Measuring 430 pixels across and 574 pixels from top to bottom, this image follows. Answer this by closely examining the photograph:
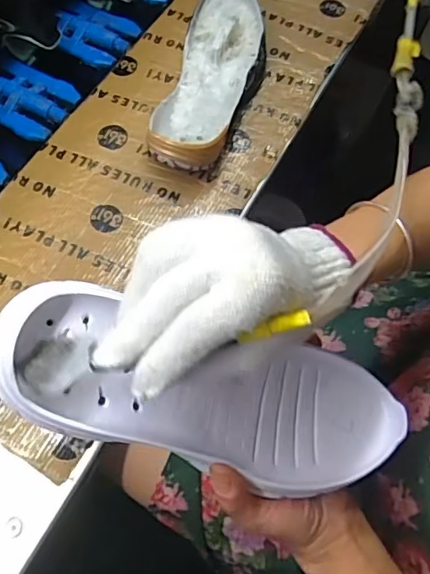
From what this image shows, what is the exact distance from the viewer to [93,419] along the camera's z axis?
329 mm

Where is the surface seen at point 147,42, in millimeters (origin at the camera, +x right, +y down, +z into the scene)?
(-85, -307, 630)

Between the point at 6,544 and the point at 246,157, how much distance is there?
41.3 cm

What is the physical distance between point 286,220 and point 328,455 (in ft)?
1.76

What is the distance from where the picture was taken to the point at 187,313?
0.27m

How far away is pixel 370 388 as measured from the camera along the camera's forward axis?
0.41m

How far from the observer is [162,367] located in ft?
0.91

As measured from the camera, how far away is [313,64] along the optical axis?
63.4cm

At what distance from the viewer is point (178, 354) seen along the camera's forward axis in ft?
0.90

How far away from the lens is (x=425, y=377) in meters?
0.48

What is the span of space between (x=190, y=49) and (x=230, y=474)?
45.6 centimetres

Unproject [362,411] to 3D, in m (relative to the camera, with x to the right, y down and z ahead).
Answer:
(0.101, 0.082, 0.409)

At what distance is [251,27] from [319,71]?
0.10 metres

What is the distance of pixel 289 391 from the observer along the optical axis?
400mm

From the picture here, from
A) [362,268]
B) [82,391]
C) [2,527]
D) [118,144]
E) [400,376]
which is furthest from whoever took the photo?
[118,144]

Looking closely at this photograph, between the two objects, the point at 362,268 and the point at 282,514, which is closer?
the point at 362,268

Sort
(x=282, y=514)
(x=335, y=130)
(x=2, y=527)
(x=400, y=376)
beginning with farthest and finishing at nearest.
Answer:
(x=335, y=130), (x=400, y=376), (x=2, y=527), (x=282, y=514)

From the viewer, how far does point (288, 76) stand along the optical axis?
62.7cm

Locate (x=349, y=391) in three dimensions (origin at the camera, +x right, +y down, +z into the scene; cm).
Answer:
(9.4, 7.0, 41.2)

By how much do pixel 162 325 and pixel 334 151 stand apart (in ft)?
3.63

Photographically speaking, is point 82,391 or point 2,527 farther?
point 2,527

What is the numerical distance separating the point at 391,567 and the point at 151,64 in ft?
1.74
